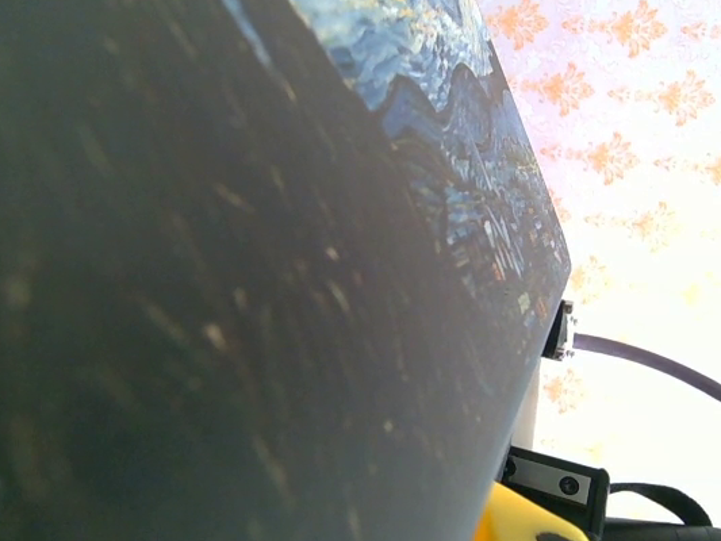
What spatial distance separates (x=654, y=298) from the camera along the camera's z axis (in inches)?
24.92

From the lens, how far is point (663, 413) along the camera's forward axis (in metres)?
0.651

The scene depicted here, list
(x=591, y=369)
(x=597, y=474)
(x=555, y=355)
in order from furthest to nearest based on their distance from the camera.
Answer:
1. (x=591, y=369)
2. (x=555, y=355)
3. (x=597, y=474)

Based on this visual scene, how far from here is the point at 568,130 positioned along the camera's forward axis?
0.625 m

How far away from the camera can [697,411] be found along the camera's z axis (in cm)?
64.3

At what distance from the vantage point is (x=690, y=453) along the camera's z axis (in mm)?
652

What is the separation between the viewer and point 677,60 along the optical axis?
0.593m

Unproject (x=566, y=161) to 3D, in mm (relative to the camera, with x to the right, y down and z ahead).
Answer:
(240, -127, 630)

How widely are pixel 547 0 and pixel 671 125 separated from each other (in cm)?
19.7

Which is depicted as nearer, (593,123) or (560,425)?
(593,123)

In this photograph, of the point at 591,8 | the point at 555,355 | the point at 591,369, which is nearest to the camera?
the point at 555,355

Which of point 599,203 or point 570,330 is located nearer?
point 570,330

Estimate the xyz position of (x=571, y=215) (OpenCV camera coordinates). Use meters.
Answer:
(0.249, -0.065, 0.638)

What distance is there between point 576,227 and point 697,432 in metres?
0.285

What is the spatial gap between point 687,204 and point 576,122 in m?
0.155

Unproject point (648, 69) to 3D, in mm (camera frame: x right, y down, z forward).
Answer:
(319, -223, 600)

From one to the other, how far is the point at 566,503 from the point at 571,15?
0.590 meters

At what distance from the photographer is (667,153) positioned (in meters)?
0.608

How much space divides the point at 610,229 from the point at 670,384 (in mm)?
201

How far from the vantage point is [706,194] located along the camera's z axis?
1.989ft

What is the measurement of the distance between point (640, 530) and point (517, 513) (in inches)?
7.46

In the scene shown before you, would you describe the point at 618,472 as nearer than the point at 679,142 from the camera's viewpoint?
No

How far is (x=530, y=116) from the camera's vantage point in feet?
2.069
